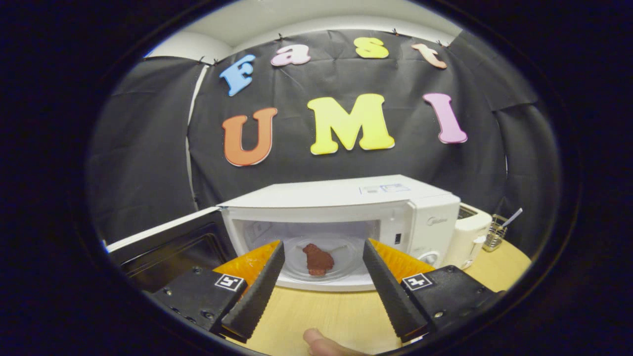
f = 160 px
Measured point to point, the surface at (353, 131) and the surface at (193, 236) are 26 in apart.
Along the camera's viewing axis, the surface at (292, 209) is 9 in out.
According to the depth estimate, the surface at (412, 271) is 3 in from the camera.
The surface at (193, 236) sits 7 in from the camera.
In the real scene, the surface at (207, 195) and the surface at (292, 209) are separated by 27 in, point to point.
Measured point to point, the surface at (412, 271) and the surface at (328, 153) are 24 in apart.
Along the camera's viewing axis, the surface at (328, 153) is 26 in out.
